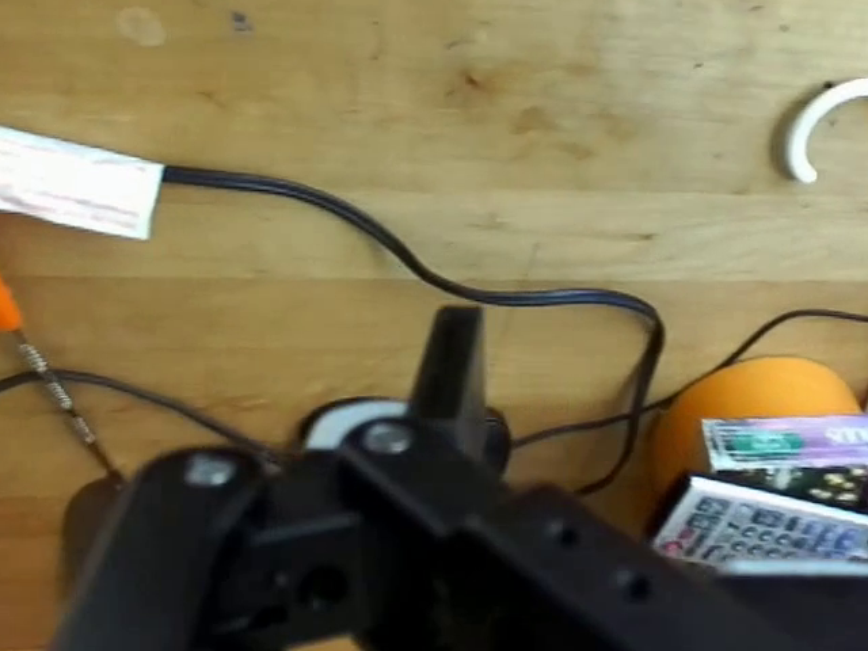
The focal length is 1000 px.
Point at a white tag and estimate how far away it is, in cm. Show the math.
Location: (72, 183)
Opposite edges: (54, 221), (70, 143)
Apparent size = √((70 − 54)² + (221 − 143)²) = 80 px
Actual size ≈ 3.1 cm
Distance from the camera = focal length × actual size ÷ apparent size = 1000 × 3.1 ÷ 80 = 38.8 cm
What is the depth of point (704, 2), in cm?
40.4
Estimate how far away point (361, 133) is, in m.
0.417
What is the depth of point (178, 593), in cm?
8.9
